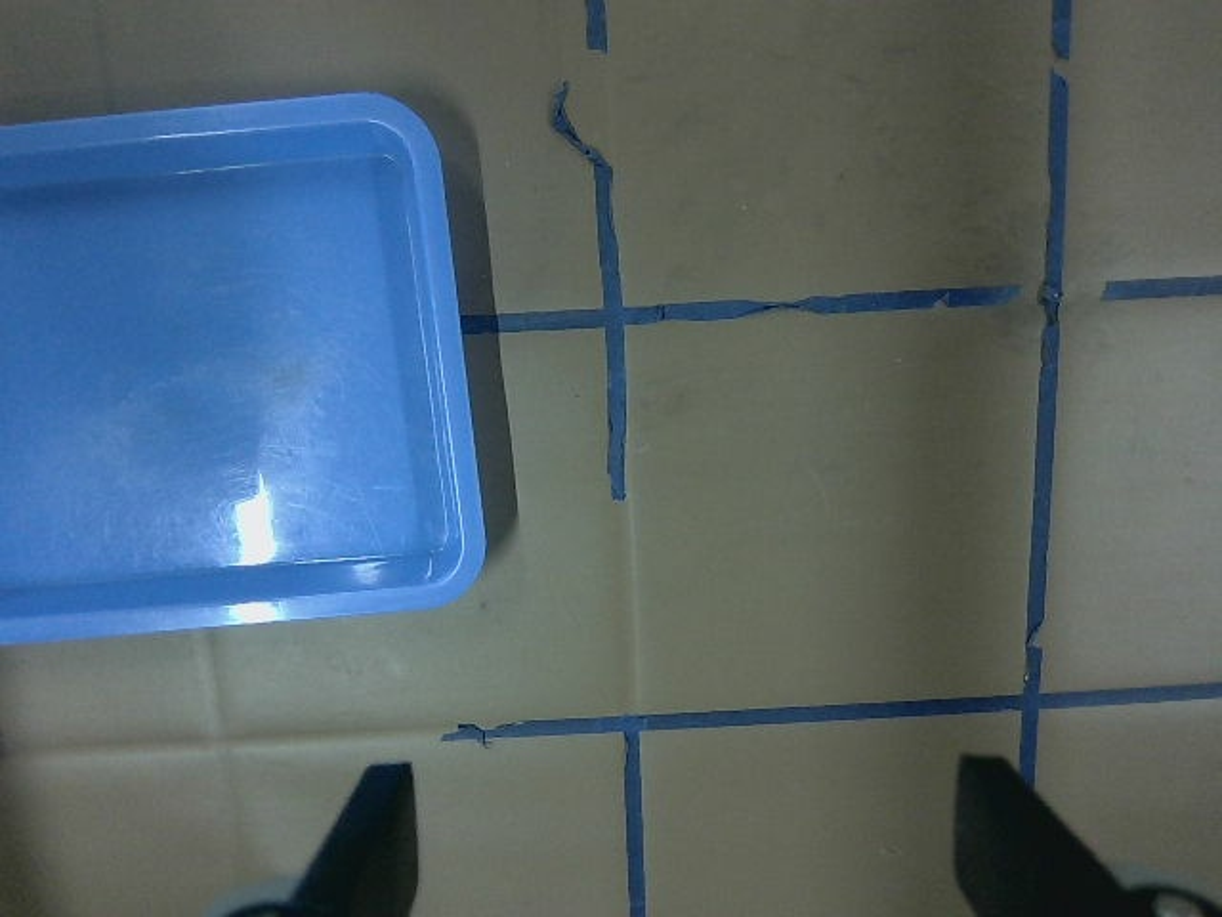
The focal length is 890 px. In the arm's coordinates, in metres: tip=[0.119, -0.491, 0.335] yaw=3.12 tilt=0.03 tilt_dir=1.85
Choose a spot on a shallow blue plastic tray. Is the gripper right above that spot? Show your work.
Shallow blue plastic tray: at (235, 415)
Going straight down, the gripper lands at: (632, 478)
Offset right in the picture ~ -0.218 m
Offset up in the picture ~ 0.040 m
Picture right, in the arm's axes = (cos(yaw), sin(yaw)) = (cos(3.12), sin(3.12)) = (-1.000, 0.022)
Picture up, in the arm's axes = (-sin(yaw), cos(yaw)) = (-0.022, -1.000)
Move = offset right * picture right + offset up * picture up = -0.218 * (-1.000, 0.022) + 0.040 * (-0.022, -1.000) = (0.217, -0.045) m
Target = tip + move = (0.119, -0.491) + (0.217, -0.045) = (0.336, -0.536) m
Distance to move = sqrt(0.217**2 + (-0.045)**2) = 0.222 m
Lined up (within 0.02 m)? 0.222 >= 0.02, so no
